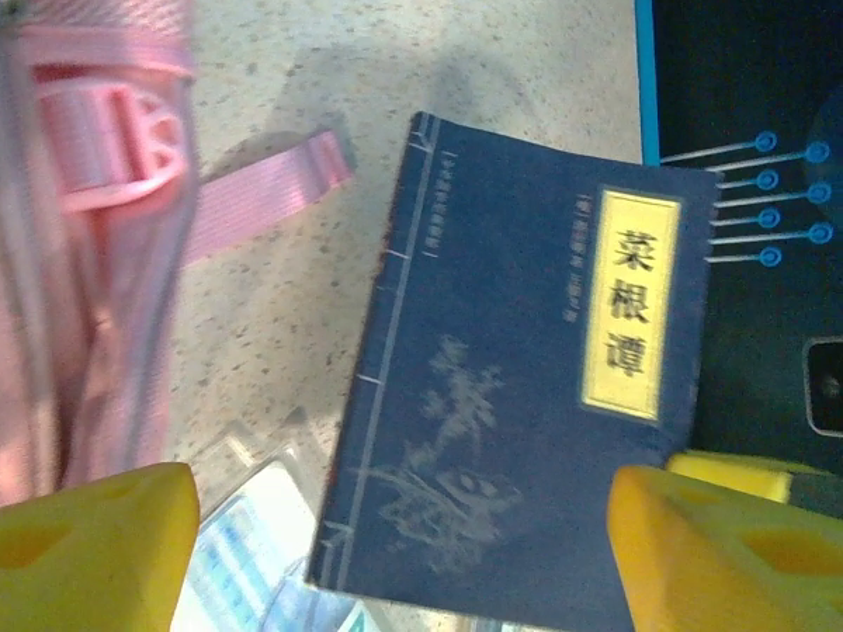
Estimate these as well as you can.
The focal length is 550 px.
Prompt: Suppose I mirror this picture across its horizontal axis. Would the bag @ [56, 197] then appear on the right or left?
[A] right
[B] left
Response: B

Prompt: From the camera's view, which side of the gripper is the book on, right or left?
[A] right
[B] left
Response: A

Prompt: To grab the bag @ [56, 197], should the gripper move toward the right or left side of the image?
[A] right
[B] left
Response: B

